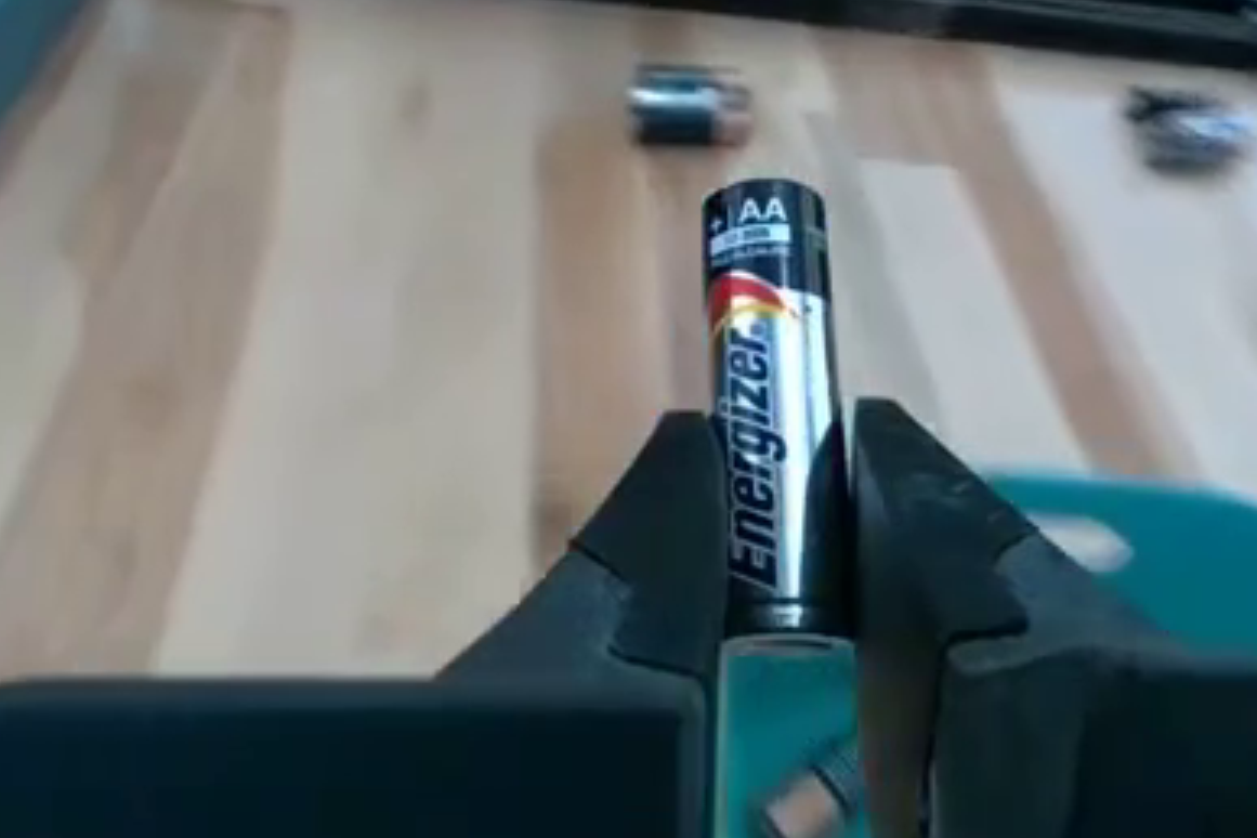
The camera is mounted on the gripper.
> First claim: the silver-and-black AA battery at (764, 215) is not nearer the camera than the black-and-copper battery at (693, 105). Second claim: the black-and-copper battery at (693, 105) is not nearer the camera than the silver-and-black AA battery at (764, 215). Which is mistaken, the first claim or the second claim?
the first claim
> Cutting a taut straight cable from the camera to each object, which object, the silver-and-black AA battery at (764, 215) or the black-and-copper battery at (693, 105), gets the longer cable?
the black-and-copper battery
